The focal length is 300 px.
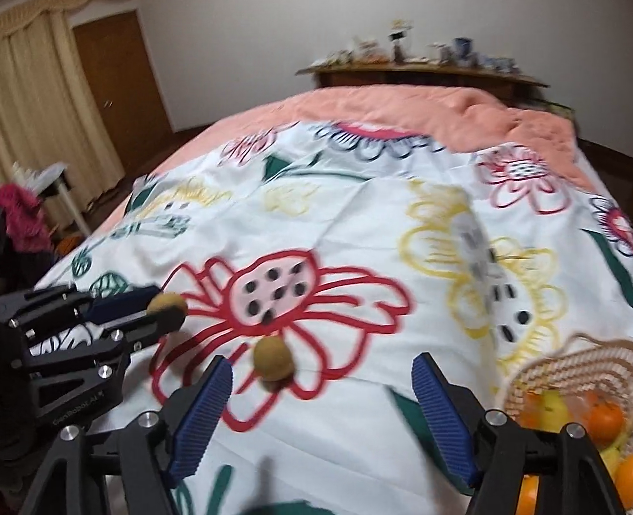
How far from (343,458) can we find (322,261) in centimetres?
15.6

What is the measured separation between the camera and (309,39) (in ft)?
7.559

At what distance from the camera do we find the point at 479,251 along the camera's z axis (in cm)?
27.1

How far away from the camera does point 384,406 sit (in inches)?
5.56

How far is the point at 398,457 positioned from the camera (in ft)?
0.388

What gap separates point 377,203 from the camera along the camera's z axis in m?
0.291

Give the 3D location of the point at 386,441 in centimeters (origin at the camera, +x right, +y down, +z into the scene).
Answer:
(3.5, 9.0, 12.5)

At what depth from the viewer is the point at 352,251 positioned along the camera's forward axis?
24.6cm

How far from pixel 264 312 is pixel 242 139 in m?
0.576

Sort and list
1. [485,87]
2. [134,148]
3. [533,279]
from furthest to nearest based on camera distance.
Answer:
[134,148] → [485,87] → [533,279]

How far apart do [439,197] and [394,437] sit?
24.5 cm

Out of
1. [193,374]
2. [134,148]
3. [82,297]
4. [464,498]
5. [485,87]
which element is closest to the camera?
[464,498]

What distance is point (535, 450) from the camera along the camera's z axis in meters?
0.055

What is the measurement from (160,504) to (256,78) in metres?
3.386

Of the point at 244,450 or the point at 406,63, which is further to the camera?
the point at 406,63

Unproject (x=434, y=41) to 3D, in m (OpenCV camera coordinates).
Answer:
(0.987, -1.873, 1.942)

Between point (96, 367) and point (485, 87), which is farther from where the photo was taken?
point (485, 87)

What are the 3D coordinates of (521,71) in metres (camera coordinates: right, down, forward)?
(1.747, -1.657, 1.769)

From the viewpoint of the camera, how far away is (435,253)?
226 millimetres

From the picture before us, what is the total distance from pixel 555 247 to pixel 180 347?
0.423 meters

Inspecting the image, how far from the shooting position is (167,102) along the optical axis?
10.595ft

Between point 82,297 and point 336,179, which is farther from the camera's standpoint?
point 336,179

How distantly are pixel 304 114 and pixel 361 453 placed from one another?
109.5 cm
